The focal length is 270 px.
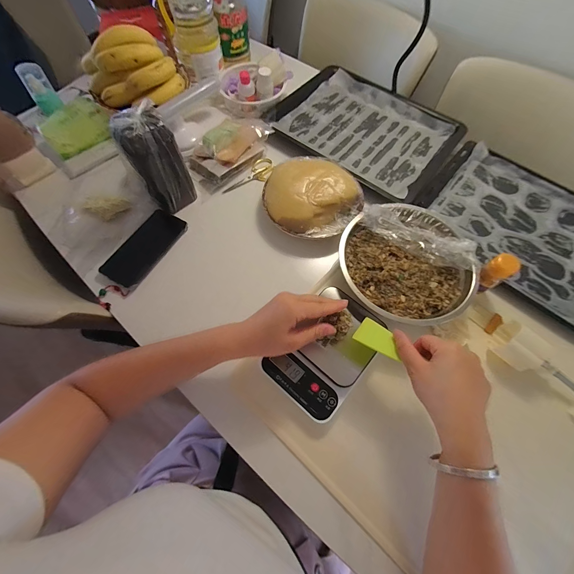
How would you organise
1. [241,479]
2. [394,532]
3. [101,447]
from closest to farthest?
[394,532], [241,479], [101,447]

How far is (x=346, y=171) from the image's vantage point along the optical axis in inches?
20.74

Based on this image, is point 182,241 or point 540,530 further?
point 182,241

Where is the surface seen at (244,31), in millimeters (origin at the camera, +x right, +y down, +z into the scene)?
(-103, -615, 643)

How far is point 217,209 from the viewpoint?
545mm

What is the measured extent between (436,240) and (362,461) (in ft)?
1.14

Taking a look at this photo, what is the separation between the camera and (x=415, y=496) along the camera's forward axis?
1.114 ft

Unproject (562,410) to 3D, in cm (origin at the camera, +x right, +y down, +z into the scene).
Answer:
(40.9, 18.4, 39.8)

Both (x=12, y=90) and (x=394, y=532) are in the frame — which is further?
(x=12, y=90)

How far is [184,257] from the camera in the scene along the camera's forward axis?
0.52 metres

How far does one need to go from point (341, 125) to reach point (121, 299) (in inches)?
24.15

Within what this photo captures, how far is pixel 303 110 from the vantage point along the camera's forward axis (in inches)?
25.95

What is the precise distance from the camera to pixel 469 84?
674 mm

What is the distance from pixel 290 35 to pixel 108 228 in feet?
2.99

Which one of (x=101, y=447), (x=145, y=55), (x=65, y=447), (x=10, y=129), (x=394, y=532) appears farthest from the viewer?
(x=101, y=447)

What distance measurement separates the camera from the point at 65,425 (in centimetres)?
28.1

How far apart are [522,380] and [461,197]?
0.36 meters

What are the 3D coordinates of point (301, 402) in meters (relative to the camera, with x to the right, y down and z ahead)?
(0.021, 0.165, 0.383)

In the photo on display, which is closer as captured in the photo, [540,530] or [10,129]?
[540,530]

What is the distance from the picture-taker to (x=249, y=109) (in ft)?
2.02

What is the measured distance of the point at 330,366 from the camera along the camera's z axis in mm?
396

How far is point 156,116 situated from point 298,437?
20.20 inches

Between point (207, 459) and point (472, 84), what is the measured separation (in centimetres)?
102.1
